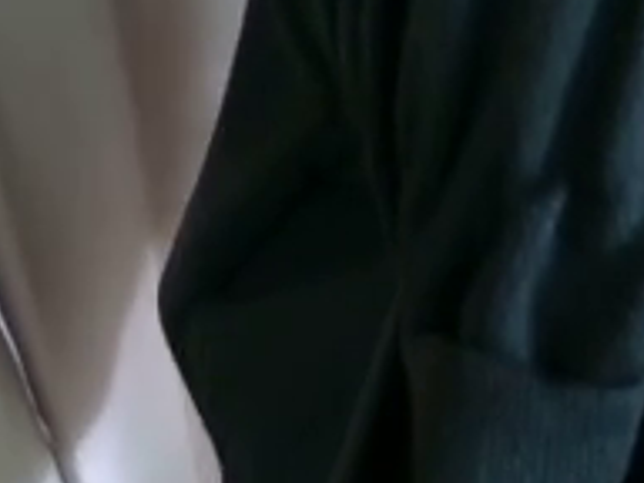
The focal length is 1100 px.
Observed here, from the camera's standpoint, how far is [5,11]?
1.874ft

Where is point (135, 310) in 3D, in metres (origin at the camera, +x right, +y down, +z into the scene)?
(-0.140, 0.054, 0.858)

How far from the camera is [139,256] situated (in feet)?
2.744

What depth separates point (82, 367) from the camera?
79.9 cm

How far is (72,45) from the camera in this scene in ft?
2.099

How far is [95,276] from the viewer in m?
0.768

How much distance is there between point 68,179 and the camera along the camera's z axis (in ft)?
2.251

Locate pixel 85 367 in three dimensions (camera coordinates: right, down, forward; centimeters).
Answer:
(-16.8, 9.2, 80.5)

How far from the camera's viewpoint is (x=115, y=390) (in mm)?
867

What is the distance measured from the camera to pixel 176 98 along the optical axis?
2.366ft

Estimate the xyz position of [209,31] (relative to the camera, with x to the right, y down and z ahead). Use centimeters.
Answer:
(-6.5, -12.4, 67.9)

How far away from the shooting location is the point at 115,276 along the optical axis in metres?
0.800
